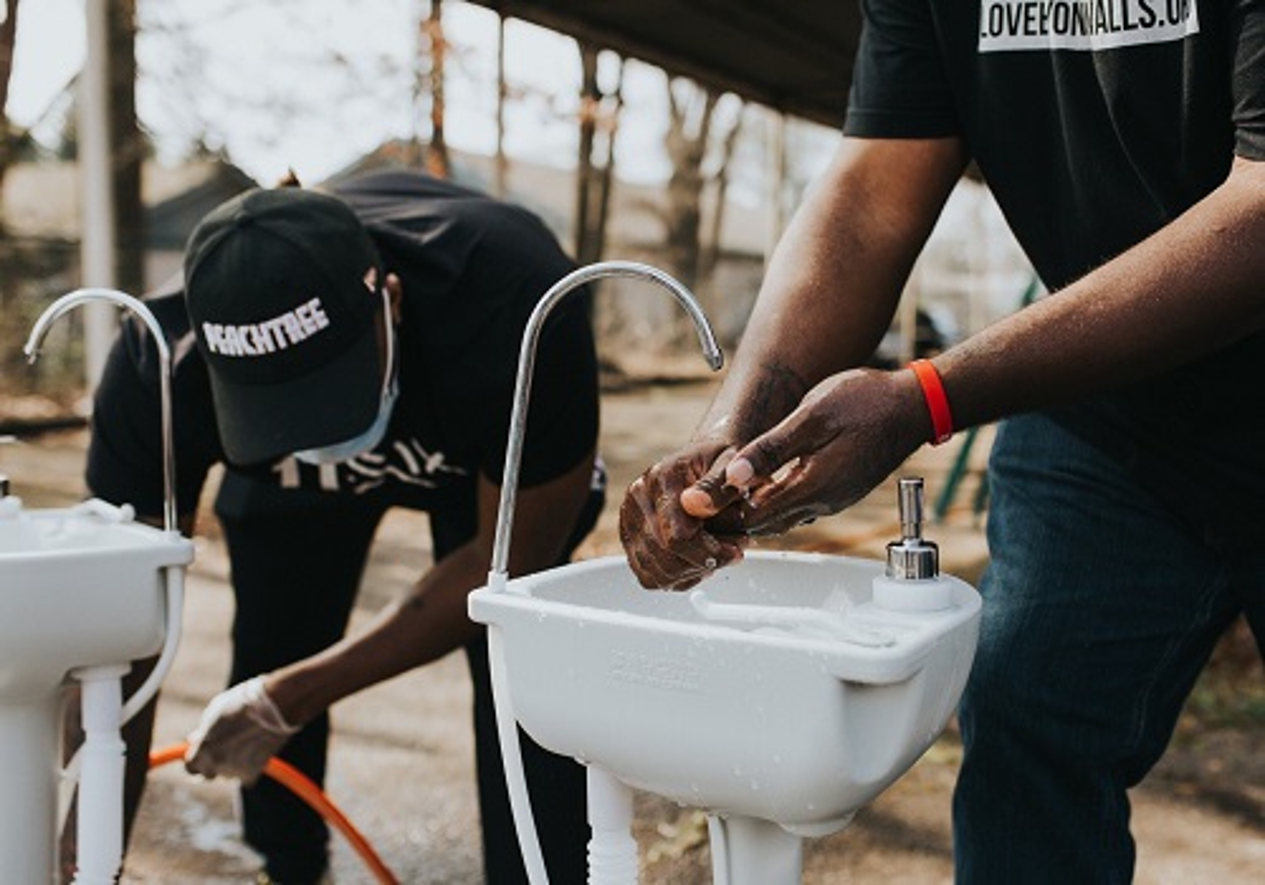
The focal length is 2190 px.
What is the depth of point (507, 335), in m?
2.37
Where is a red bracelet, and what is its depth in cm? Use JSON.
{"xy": [934, 400], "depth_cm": 167.1}
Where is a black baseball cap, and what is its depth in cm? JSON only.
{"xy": [287, 322], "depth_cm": 215.6}
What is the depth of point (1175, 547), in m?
1.98
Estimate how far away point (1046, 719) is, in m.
1.98
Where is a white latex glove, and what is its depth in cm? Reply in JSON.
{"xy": [239, 734], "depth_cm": 230.1}
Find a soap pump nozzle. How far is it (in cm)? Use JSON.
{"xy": [912, 562], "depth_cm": 167.7}
